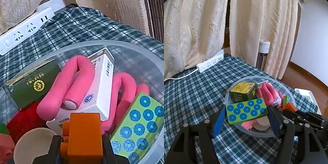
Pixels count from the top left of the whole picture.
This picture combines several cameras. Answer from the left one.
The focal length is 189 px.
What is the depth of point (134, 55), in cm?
22.1
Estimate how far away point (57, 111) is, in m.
0.16
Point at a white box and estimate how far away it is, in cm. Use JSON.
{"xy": [104, 78], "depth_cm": 18.3}
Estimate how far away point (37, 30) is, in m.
0.48
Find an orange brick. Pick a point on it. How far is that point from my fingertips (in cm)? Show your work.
Where the fingertips would meet: pixel (84, 143), depth ≈ 12.9 cm
Orange brick: pixel (83, 144), depth ≈ 10.1 cm
Ahead = object depth − fingertip depth = 10.1 − 12.9 = -2.8 cm
Right of the fingertips ≈ -0.1 cm
Down from the fingertips ≈ -0.7 cm
Straight-line distance = √(ahead² + right² + down²) = √((-2.8)² + (-0.1)² + (-0.7)²) = 2.9 cm
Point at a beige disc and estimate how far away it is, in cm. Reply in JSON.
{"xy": [31, 149], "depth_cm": 16.8}
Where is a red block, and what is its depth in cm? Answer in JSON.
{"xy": [25, 121], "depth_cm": 20.4}
